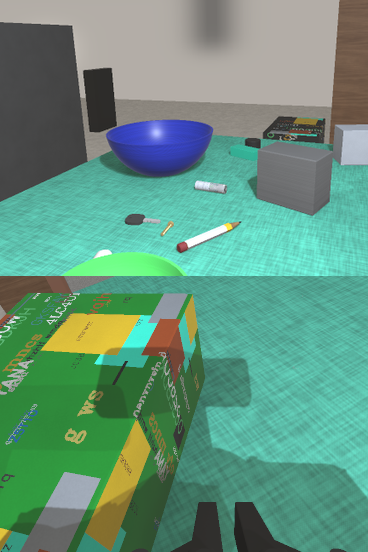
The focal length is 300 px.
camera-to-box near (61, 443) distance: 126 millimetres.
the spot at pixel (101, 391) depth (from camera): 142 millimetres.
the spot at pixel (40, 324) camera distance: 190 millimetres.
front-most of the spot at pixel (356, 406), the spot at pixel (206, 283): The spot at pixel (356, 406).
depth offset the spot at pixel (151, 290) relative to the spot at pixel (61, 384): 199 millimetres.
